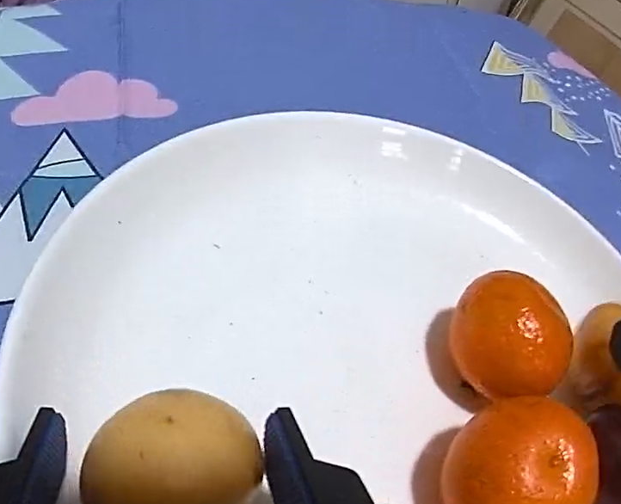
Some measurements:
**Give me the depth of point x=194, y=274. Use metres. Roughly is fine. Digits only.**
0.18

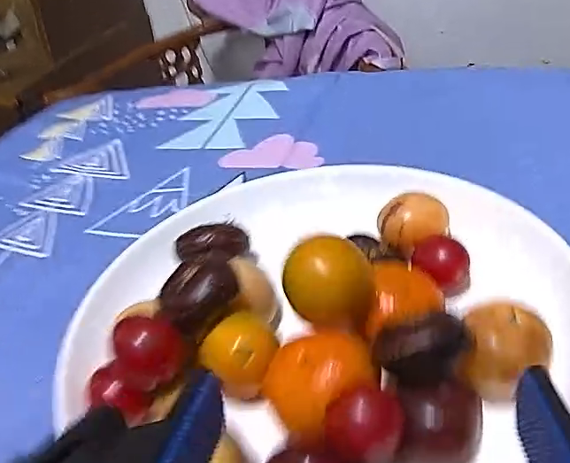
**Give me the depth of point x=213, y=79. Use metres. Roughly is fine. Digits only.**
1.45

